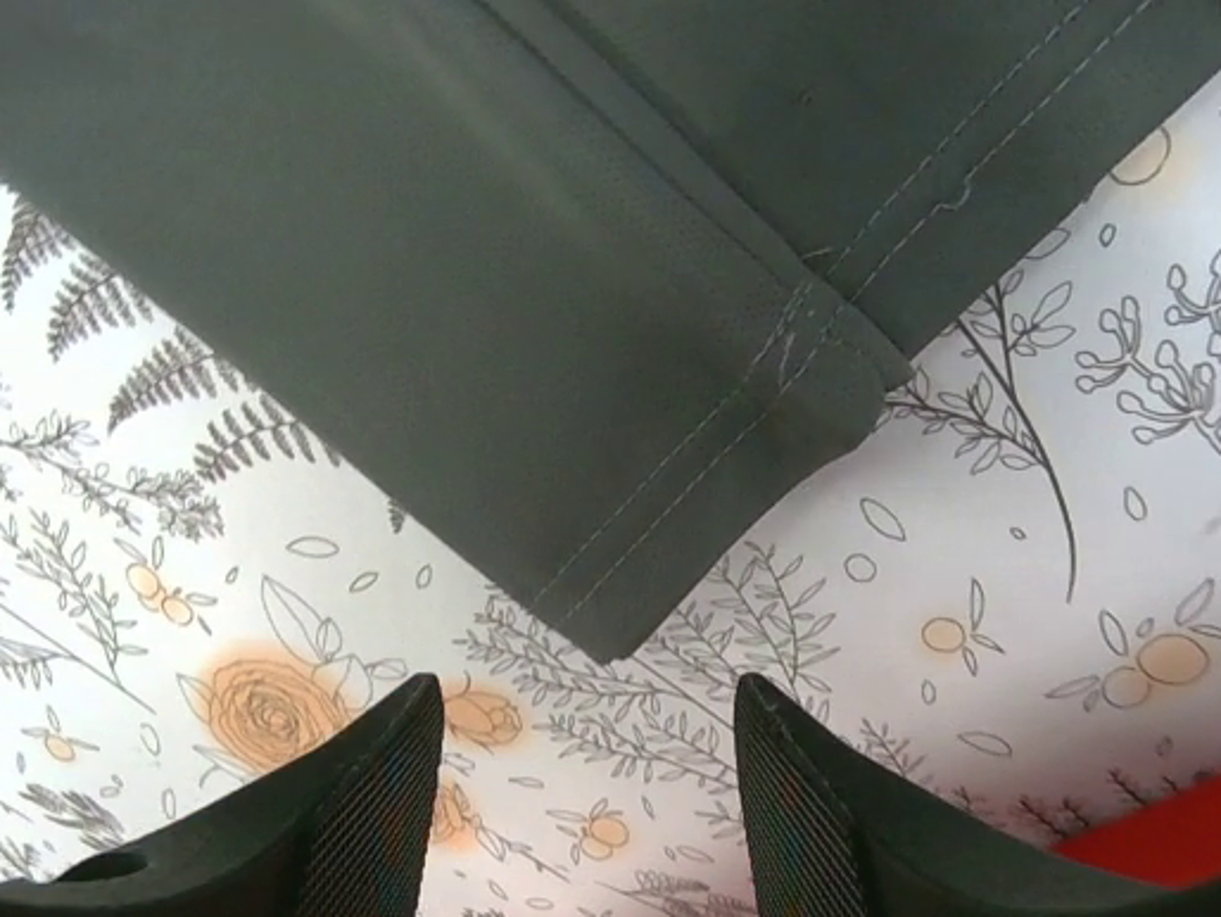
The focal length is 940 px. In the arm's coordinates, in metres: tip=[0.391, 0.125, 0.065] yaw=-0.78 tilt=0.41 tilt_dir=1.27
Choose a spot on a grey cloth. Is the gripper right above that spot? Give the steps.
Grey cloth: pixel (590, 264)
Going straight down, the gripper lands at: (625, 581)
Gap right in the picture ~ -0.008 m
Gap up in the picture ~ 0.057 m
Picture right, in the arm's axes = (cos(yaw), sin(yaw)) = (cos(-0.78), sin(-0.78)) = (0.711, -0.703)
Picture up, in the arm's axes = (-sin(yaw), cos(yaw)) = (0.703, 0.711)
Move = gap right * picture right + gap up * picture up = -0.008 * (0.711, -0.703) + 0.057 * (0.703, 0.711) = (0.034, 0.046) m
Target = tip + move = (0.391, 0.125) + (0.034, 0.046) = (0.425, 0.171) m
Length of the move = sqrt(0.034**2 + 0.046**2) = 0.057 m
Lined up (within 0.02 m)? 0.057 >= 0.02, so no
